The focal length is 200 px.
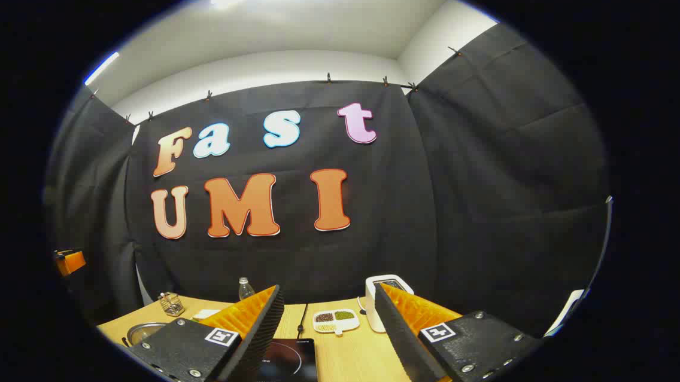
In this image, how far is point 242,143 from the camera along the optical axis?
832 mm

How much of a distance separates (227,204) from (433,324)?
0.891 metres

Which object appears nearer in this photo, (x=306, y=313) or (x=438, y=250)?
(x=306, y=313)

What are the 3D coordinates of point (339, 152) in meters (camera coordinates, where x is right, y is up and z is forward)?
(0.001, 0.206, 0.896)

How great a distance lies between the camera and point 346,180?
2.901 feet

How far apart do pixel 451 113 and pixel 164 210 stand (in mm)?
1627

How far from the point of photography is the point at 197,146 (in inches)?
31.28

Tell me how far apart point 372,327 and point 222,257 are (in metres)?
0.728

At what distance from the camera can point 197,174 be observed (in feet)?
2.509

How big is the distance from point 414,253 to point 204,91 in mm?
1748

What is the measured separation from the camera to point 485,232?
2.060 ft

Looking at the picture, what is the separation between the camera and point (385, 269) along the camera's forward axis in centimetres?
84.4

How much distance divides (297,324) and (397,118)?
1.214 meters

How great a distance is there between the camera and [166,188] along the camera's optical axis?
71.9cm

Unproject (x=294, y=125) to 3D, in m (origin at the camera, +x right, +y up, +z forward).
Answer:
(-0.217, 0.374, 0.885)

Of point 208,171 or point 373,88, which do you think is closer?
point 208,171

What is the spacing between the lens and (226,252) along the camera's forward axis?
732 millimetres

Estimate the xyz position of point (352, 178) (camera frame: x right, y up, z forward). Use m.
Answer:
(0.060, 0.066, 0.890)

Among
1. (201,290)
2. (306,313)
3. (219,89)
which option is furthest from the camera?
(219,89)

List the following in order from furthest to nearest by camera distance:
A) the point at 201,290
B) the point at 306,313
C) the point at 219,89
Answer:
the point at 219,89 → the point at 201,290 → the point at 306,313

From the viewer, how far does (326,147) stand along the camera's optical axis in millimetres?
887

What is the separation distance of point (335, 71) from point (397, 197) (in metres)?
1.029

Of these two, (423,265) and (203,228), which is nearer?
(203,228)
